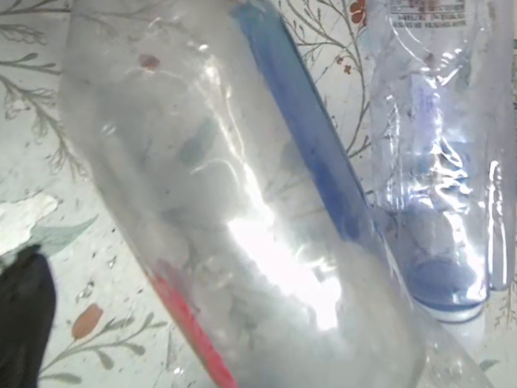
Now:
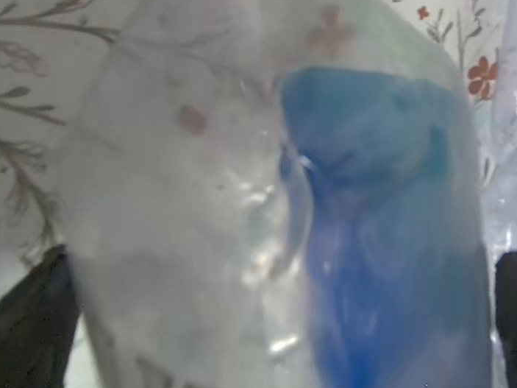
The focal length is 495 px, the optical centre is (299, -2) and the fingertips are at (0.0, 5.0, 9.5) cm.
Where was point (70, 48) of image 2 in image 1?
[59, 24]
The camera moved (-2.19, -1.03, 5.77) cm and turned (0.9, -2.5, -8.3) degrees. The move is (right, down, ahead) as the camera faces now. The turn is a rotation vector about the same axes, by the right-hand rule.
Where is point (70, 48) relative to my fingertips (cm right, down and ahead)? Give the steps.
In image 1: (59, 24)
Lens distortion: small
Corrected for the turn = (59, 24) rotated by (-0.9, 2.5, 8.3) degrees = (83, -2)
Shift in y = -2 - 48 = -50 px
Pixels from centre = -2 - (-2) = 0 px
Depth = (focal length * move down - pixels from centre * move ahead) / shift = (495 * (-1.03) - 0 * 5.77) / (-50) = (-509.85 - 0) / (-50) = -509.85 / (-50) = 10.2 cm
Right of the camera = (x - centre x) * depth / focal length = (70 - 299) * 10.2 / 495 = -4.7 cm
Down from the camera = (y - centre y) * depth / focal length = (48 - (-2)) * 10.2 / 495 = 1.0 cm
Offset = (right, down, depth) - fingertips = (-4.7, 1.0, 10.2) - (0.0, 5.0, 9.5) = (-4.7, -4.0, 0.7) cm
Is that point where the fingertips would close? no
